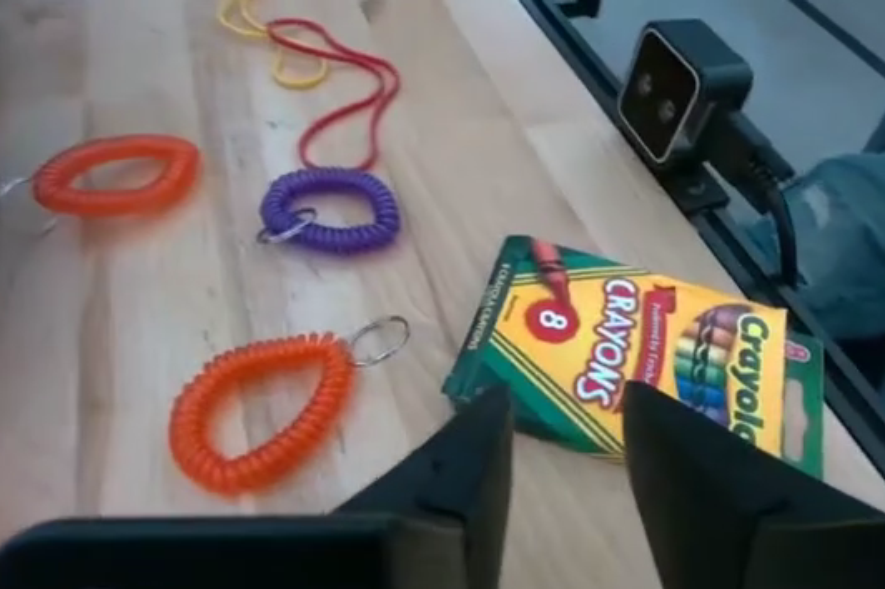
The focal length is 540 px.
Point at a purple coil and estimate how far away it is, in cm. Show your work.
Position in the image: (338, 240)
Edge pixels: (260, 212), (398, 212)
Size in pixels = 398 - 260 = 138 px
Real size: about 5.3 cm
Depth = focal length * real size / size in pixels = 540 * 5.3 / 138 = 20.7 cm
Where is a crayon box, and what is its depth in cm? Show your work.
Position in the image: (589, 323)
Edge pixels: (475, 320), (783, 411)
Size in pixels = sqrt((783 - 475)^2 + (411 - 320)^2) = 321 px
Real size: about 10.2 cm
Depth = focal length * real size / size in pixels = 540 * 10.2 / 321 = 17.2 cm
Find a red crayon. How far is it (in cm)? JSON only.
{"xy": [546, 252], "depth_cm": 19.9}
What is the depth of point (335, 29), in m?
0.294
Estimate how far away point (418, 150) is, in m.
0.244
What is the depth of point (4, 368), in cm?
17.4
